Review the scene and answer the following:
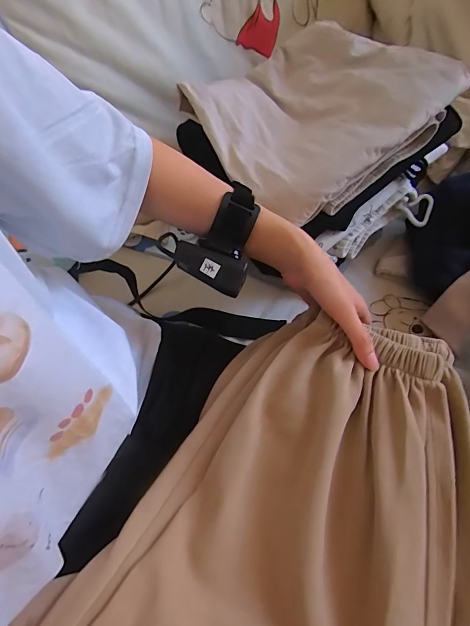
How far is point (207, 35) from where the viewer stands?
515 mm

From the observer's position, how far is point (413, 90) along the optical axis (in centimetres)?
36.9

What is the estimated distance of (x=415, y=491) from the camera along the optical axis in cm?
28.0

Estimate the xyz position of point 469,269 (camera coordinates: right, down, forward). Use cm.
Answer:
(28.7, -5.3, 44.1)

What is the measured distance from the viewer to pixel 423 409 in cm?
31.4

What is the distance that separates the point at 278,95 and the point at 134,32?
19.0 cm

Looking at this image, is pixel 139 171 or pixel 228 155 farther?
pixel 228 155

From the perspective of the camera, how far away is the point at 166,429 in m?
0.361

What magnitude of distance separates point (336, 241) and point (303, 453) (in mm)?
265

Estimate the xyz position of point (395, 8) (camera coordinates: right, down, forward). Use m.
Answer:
(0.302, -0.570, 0.679)

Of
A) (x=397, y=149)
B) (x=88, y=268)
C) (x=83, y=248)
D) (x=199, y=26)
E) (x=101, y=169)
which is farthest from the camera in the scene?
(x=199, y=26)

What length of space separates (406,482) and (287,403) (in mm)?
110

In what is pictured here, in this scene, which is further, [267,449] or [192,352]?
[192,352]

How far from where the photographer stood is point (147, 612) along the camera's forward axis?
0.865 ft

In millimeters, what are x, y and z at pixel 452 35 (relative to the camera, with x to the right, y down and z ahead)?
(324, -413, 537)

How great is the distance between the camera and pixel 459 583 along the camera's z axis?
28.3 centimetres

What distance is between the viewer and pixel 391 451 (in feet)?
0.948

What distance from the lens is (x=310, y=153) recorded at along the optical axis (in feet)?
1.262

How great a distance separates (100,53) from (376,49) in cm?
32.0

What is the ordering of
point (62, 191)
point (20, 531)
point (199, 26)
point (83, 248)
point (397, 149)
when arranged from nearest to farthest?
1. point (20, 531)
2. point (62, 191)
3. point (83, 248)
4. point (397, 149)
5. point (199, 26)

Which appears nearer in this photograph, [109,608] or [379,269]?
[109,608]

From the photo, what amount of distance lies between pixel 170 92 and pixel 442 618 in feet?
2.029

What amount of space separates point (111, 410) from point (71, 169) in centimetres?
18.0
